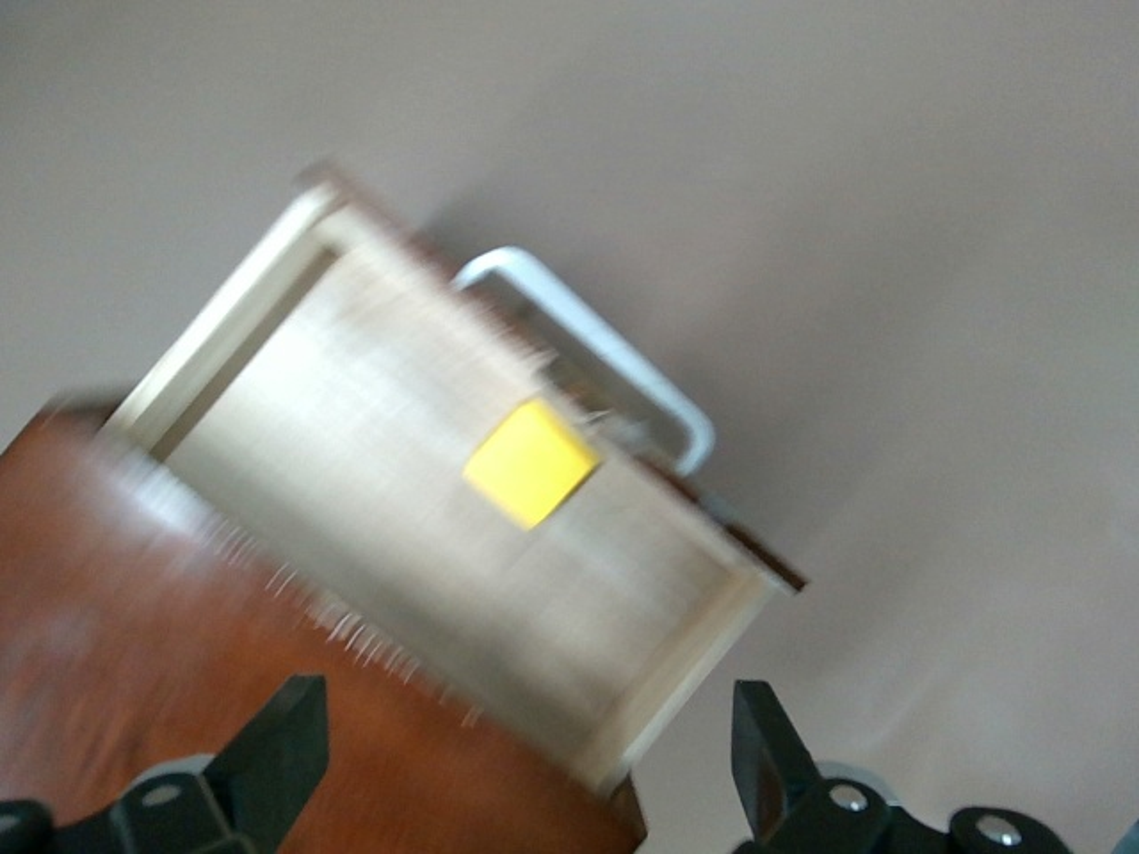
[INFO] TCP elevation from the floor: 36.6 cm.
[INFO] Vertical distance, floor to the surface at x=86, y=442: 20.5 cm.
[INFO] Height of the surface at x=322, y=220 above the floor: 16.0 cm.
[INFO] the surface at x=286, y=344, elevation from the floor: 12.0 cm.
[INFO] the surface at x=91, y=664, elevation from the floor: 21.0 cm.
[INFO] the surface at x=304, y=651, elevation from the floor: 21.0 cm.
